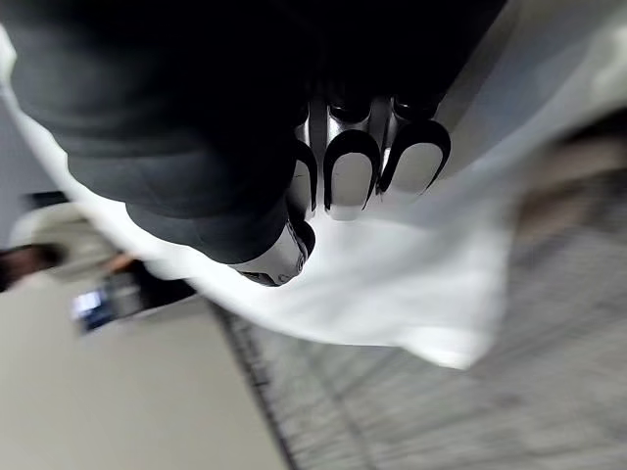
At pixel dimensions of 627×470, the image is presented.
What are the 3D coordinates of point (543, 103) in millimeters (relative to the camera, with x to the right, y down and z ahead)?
(90, -54, 112)

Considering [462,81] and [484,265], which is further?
[484,265]

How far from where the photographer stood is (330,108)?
0.086 metres

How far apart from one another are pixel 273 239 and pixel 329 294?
0.127m

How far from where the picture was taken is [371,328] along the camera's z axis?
21.3cm

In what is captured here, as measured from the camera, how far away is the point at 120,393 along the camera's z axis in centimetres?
167.5

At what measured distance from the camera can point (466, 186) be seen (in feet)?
0.458

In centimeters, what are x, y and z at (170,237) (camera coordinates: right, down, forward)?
(-3.1, -0.2, 6.9)

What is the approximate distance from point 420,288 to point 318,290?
0.064 meters

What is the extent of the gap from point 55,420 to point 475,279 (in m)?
2.079

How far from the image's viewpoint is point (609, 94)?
0.365 feet

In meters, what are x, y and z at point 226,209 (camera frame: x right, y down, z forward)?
(-0.016, -0.008, 0.061)

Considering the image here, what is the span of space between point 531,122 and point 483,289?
0.313ft

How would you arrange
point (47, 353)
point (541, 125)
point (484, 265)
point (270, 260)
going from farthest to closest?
1. point (47, 353)
2. point (484, 265)
3. point (541, 125)
4. point (270, 260)

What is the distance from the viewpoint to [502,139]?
124mm

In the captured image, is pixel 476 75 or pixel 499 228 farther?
pixel 499 228

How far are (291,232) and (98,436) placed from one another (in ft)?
6.918

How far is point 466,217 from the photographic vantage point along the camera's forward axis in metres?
0.150

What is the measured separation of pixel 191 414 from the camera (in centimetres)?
183.8

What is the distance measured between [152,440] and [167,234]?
2.153m

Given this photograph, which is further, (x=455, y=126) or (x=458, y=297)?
(x=458, y=297)

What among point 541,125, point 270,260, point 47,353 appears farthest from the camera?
point 47,353

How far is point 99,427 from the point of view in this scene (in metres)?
1.575
